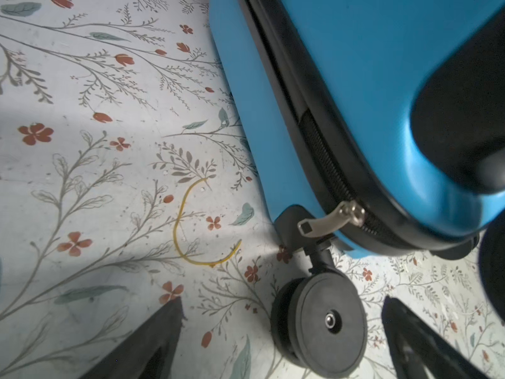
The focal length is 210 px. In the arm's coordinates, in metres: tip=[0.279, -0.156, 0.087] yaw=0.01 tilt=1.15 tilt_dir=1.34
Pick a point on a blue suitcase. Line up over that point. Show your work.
Blue suitcase: pixel (411, 108)
Going straight down, the gripper lands at: (229, 327)
Gap right in the image ≈ 0.022 m
Gap up in the image ≈ 0.062 m
Image right, in the arm's axes = (cos(yaw), sin(yaw)) = (cos(0.01), sin(0.01)) = (1.000, 0.010)
Image up, in the arm's axes = (-sin(yaw), cos(yaw)) = (-0.010, 1.000)
Move = gap right · image right + gap up · image up = 0.022 · (1.000, 0.010) + 0.062 · (-0.010, 1.000) = (0.021, 0.062) m
Goal = tip + move = (0.279, -0.156) + (0.021, 0.062) = (0.300, -0.094) m
Distance to move = √(0.021² + 0.062²) = 0.065 m
Lined up before the move (within 0.02 m)? 0.065 ≥ 0.02, so no
